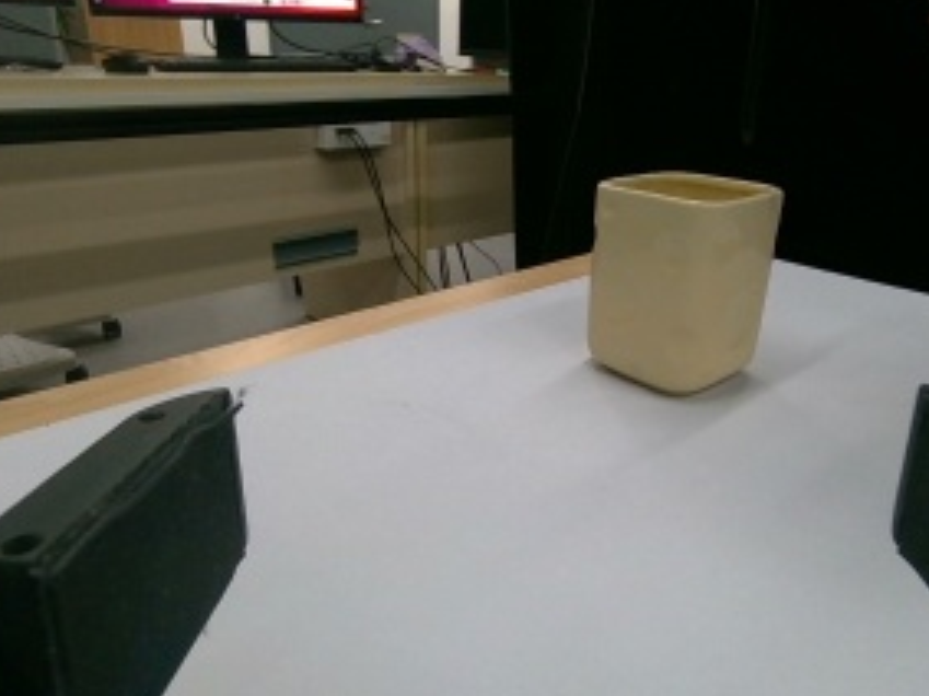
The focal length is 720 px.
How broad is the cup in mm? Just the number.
94

